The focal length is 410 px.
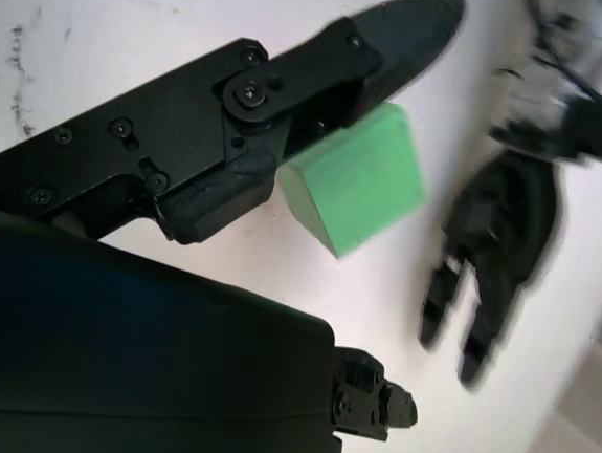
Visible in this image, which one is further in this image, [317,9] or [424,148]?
[424,148]

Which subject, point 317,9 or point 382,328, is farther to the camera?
point 382,328

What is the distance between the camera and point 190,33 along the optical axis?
0.779 ft

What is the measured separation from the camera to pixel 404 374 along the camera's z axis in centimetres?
48.9

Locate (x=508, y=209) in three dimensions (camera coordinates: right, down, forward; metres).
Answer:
(0.151, -0.013, 0.300)

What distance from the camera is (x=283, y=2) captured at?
253mm

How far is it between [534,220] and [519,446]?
65.3 cm

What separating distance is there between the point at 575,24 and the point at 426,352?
36.0 centimetres

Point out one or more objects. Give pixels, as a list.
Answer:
- green block (358, 185)

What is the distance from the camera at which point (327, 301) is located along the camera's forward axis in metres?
0.381

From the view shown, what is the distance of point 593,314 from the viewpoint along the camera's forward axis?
2.079ft

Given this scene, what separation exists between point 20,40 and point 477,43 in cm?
31.2

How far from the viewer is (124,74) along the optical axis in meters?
0.232

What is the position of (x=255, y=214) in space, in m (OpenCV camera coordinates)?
(-0.034, -0.009, 0.310)

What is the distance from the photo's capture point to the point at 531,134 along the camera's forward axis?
29.2 cm

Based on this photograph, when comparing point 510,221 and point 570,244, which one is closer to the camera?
point 510,221

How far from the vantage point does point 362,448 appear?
520 mm

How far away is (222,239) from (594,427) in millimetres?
1639
